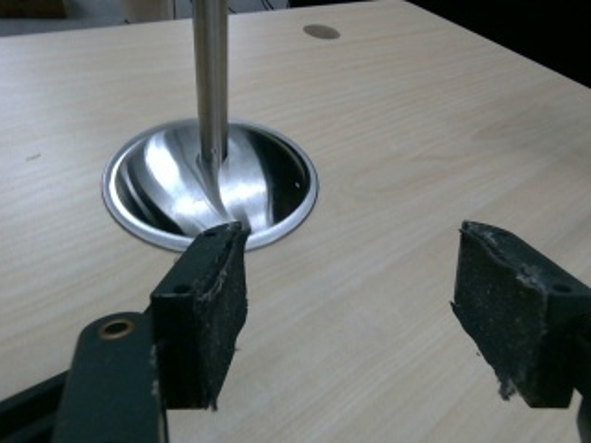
Q1. How far back from the lens is pixel 425,416, in cm? Format: JSON
A1. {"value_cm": 18.7}

Q2. If you measured straight from pixel 311,316 to pixel 298,397 with a ruler, what would you get, in cm? Format: JSON
A2. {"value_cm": 4.4}

Q3. How far into the scene is pixel 311,316, counting from the camera, in cm? Format: JSON
A3. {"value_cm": 21.8}

Q4. Say the depth of pixel 298,397. Answer in cm. Format: JSON
A4. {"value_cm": 18.7}

